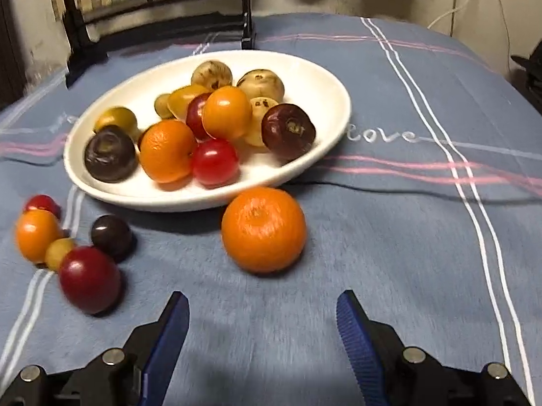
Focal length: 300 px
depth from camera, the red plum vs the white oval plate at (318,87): closer
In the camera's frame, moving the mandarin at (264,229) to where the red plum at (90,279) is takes 91mm to the left, 27mm down and 9mm back.
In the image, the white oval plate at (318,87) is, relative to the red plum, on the right.
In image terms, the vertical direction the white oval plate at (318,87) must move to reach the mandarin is down.
